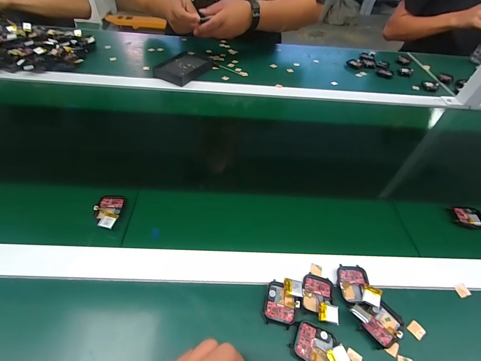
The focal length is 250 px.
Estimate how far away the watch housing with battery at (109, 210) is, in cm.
35.7
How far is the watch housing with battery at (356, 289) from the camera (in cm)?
30.9
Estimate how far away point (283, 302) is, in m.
0.28
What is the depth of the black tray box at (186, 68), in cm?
65.0
